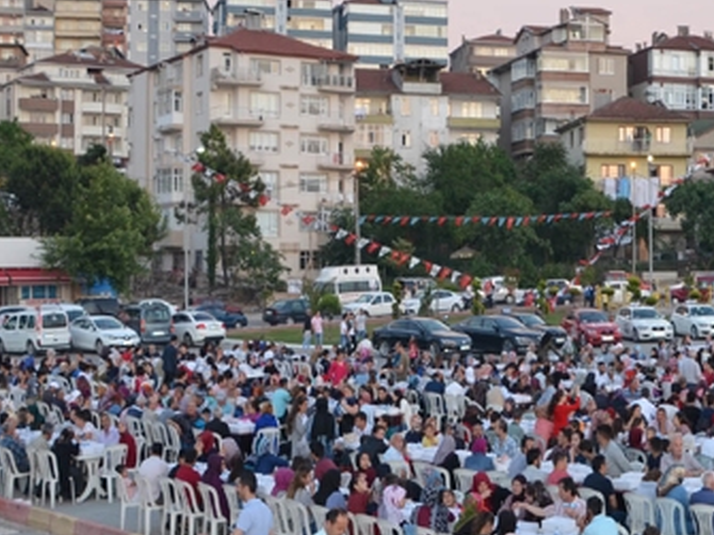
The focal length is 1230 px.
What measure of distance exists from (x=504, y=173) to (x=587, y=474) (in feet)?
198

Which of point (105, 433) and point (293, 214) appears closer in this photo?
point (105, 433)

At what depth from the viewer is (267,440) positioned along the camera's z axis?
58.8ft

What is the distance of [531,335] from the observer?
38295mm

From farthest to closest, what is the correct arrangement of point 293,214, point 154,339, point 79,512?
point 293,214, point 154,339, point 79,512

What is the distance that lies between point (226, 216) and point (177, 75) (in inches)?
660

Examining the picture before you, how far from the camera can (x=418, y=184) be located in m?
74.5

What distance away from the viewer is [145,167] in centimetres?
8028

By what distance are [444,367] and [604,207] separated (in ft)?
137

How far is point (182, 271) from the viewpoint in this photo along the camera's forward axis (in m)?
74.0

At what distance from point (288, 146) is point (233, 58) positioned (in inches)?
235

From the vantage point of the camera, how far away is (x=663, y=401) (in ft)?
65.2

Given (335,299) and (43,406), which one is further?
(335,299)

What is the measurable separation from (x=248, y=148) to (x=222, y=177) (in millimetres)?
12828

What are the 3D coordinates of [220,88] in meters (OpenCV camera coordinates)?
(-7.71, -10.33, 72.41)

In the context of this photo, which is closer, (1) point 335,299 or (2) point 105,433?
(2) point 105,433

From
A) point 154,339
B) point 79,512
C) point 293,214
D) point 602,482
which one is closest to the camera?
point 602,482

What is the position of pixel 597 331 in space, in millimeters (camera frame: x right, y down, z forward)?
(7884, 2108, 39616)

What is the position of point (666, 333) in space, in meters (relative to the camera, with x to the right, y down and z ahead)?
(10.71, 2.31, 41.63)

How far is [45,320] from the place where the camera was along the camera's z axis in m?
43.4

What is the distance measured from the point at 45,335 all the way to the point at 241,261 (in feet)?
66.2

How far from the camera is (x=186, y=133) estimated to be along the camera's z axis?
7479cm

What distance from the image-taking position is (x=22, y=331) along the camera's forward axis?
42.7 metres
